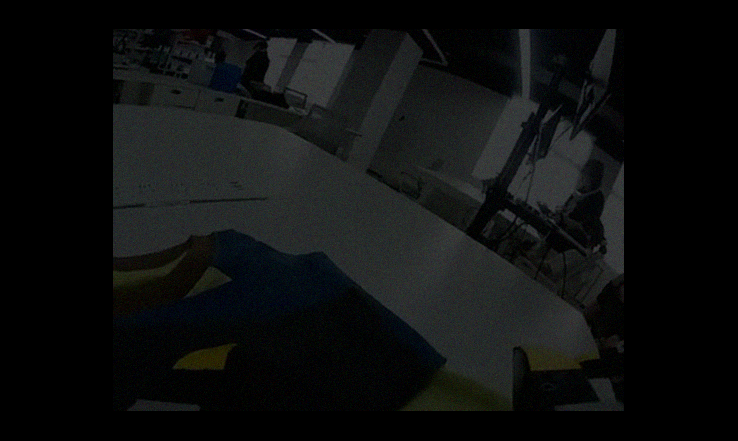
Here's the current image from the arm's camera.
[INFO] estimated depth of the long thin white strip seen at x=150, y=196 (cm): 21
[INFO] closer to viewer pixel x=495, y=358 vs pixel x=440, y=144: pixel x=495, y=358
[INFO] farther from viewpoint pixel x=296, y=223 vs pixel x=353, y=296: pixel x=296, y=223
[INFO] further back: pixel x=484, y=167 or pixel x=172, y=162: pixel x=484, y=167
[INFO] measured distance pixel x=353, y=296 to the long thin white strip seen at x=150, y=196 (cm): 23
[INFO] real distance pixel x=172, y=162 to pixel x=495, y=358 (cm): 46
